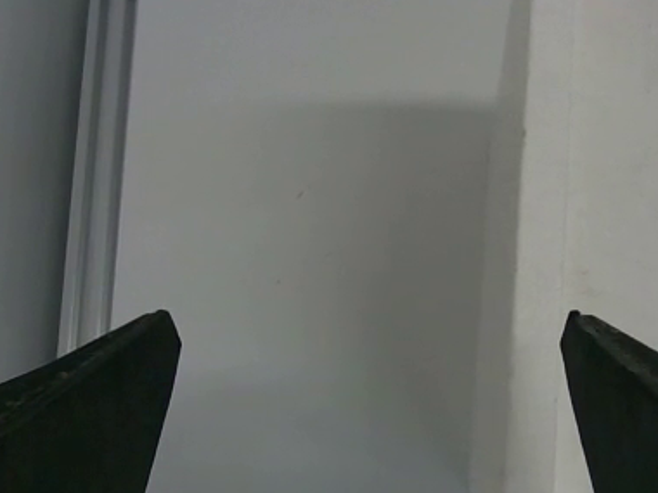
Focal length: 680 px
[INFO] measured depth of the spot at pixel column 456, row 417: 44 centimeters
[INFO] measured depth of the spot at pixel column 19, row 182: 56 centimeters
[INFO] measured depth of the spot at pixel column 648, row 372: 10 centimeters
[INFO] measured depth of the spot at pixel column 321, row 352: 47 centimeters
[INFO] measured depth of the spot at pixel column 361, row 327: 47 centimeters
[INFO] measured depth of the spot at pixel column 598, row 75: 23 centimeters
